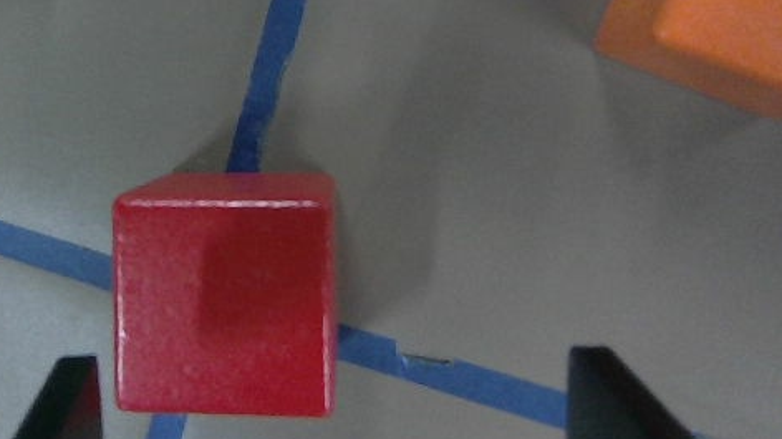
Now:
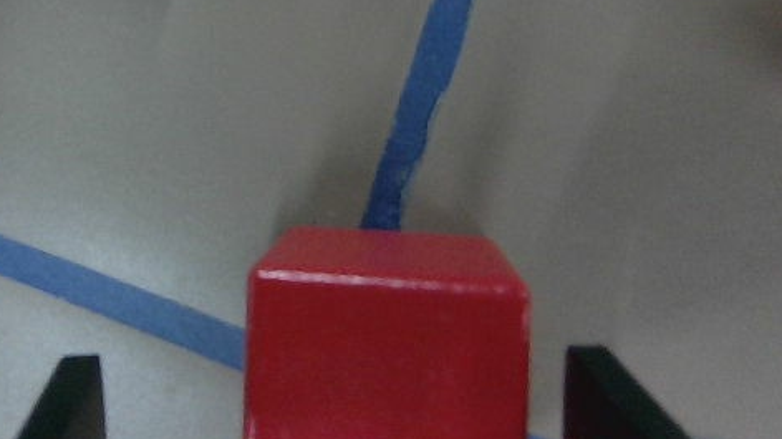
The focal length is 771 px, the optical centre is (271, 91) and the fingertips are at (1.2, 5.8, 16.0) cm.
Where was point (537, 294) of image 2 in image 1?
[368, 218]
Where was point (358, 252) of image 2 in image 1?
[203, 183]
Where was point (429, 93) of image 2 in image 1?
[277, 57]
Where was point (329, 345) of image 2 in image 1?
[177, 255]
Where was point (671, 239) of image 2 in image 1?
[473, 168]
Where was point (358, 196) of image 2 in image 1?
[223, 146]
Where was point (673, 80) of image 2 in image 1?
[470, 39]
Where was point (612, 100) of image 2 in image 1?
[423, 58]
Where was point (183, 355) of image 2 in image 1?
[82, 288]
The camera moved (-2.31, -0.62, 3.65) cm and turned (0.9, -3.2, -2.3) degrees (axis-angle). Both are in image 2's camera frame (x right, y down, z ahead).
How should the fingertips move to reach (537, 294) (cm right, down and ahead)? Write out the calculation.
Same point in image 1: (368, 218)
Lens distortion: small
With the camera's turn undone = (368, 218) rotated by (-0.9, 3.2, 2.3) degrees = (407, 236)
Disparity in x = 407 - 537 = -130 px
Pixels from centre = 407 - 271 = 136 px
Depth = (focal length × move right - pixels from centre × move ahead) / disparity = (771 × (-2.31) - 136 × 3.65) / (-130) = (-1781.01 - 496.4) / (-130) = -2277.41 / (-130) = 17.5 cm
Right of the camera = (x - centre x) × depth / focal length = (537 - 271) × 17.5 / 771 = 6.0 cm
Down from the camera = (y - centre y) × depth / focal length = (294 - 91) × 17.5 / 771 = 4.6 cm
Offset = (right, down, depth) - fingertips = (6.0, 4.6, 17.5) - (1.2, 5.8, 16.0) = (4.8, -1.2, 1.5) cm
Between the fingers? no
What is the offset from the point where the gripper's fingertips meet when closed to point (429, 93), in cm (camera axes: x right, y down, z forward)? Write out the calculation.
Same point in image 1: (277, 57)
Lens distortion: small
With the camera's turn undone = (277, 57) rotated by (-0.9, 3.2, 2.3) degrees = (321, 70)
Disparity in x = 321 - 429 = -108 px
Pixels from centre = 321 - 271 = 50 px
Depth = (focal length × move right - pixels from centre × move ahead) / disparity = (771 × (-2.31) - 50 × 3.65) / (-108) = (-1781.01 - 182.5) / (-108) = -1963.51 / (-108) = 18.2 cm
Right of the camera = (x - centre x) × depth / focal length = (429 - 271) × 18.2 / 771 = 3.7 cm
Down from the camera = (y - centre y) × depth / focal length = (93 - 91) × 18.2 / 771 = 0.0 cm
Offset = (right, down, depth) - fingertips = (3.7, 0.0, 18.2) - (1.2, 5.8, 16.0) = (2.5, -5.8, 2.2) cm
Between the fingers? no
